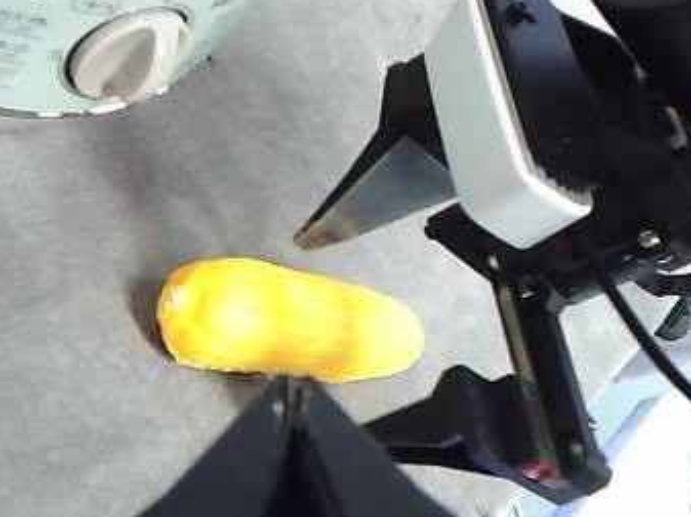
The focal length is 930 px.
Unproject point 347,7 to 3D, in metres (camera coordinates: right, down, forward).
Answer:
(0.001, -0.147, 0.540)

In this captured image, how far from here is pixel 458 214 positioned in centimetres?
32.7

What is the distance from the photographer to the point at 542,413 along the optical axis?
286 millimetres

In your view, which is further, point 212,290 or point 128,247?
point 128,247

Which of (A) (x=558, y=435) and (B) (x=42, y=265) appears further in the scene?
(B) (x=42, y=265)

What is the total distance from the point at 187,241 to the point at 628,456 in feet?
1.022

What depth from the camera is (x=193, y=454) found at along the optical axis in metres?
0.344

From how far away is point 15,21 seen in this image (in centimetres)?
24.9

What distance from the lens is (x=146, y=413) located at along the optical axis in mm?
337

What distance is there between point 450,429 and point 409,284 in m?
0.185

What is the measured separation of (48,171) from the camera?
0.351 meters

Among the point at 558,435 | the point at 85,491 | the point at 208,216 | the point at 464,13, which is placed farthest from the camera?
the point at 208,216

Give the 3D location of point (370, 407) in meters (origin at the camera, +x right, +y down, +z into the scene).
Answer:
(0.011, 0.066, 0.416)

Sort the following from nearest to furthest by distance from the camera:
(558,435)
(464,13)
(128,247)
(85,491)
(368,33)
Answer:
(464,13) < (558,435) < (85,491) < (128,247) < (368,33)

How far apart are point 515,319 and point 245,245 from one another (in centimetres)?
14.5

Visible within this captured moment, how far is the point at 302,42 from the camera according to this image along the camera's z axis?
0.497m

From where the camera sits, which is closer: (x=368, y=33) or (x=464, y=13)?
(x=464, y=13)

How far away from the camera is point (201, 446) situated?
0.348 metres

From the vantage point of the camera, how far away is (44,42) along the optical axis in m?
0.261

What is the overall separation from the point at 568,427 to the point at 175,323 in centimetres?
14.0

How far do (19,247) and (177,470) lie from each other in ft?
0.323

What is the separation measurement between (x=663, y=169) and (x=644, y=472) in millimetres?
346

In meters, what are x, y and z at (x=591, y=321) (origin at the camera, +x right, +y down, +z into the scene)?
(0.149, 0.038, 0.577)
